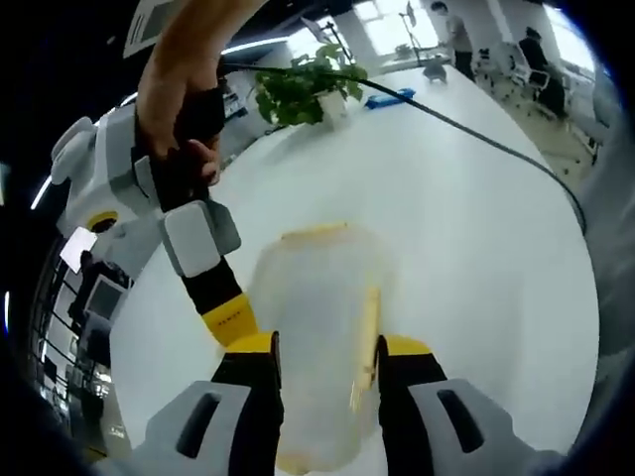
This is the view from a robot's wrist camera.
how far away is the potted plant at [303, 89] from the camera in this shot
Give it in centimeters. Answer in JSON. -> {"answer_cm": 48.5}
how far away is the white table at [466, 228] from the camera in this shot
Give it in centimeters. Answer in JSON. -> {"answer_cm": 19.0}
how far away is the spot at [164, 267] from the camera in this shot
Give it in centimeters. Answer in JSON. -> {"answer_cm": 51.4}
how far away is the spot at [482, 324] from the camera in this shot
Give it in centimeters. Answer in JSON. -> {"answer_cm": 12.5}
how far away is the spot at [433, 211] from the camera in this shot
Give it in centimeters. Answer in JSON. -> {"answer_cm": 22.7}
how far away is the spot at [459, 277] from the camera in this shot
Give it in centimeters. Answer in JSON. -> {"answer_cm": 16.3}
